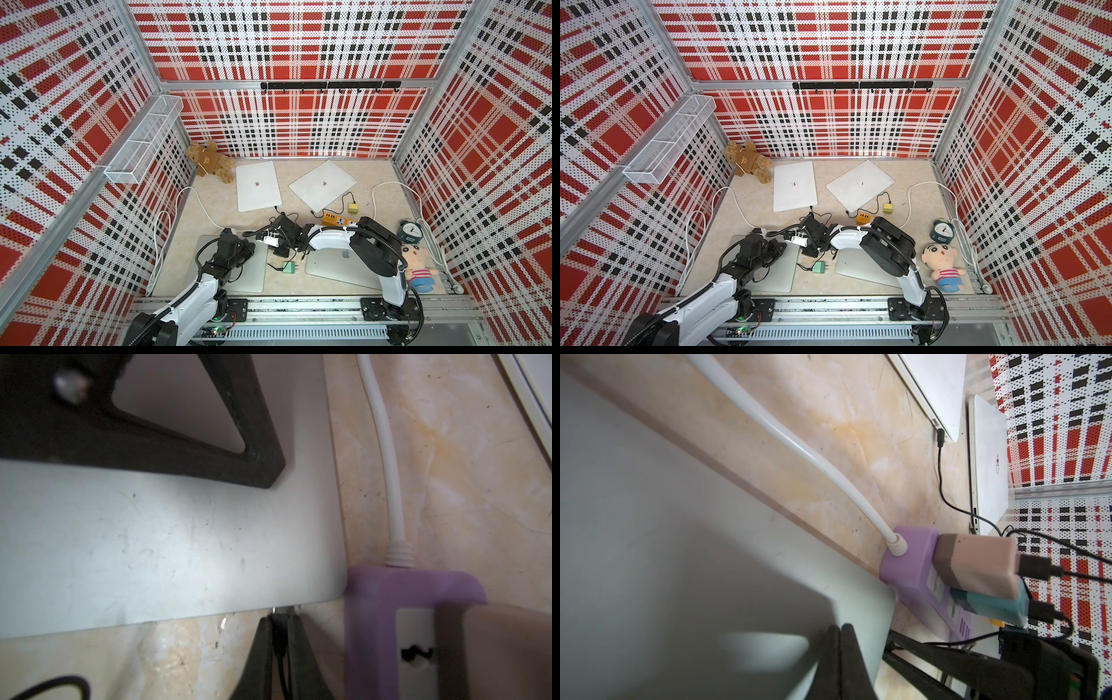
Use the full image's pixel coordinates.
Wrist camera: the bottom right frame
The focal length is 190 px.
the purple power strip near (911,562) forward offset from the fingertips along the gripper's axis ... 4.9 centimeters.
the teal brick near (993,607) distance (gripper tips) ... 13.0 centimeters.
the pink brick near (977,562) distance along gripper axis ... 3.6 centimeters.
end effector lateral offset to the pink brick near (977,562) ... 8.8 centimeters to the right.
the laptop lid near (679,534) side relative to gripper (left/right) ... Left.
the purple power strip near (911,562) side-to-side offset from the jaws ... 5.2 centimeters to the right.
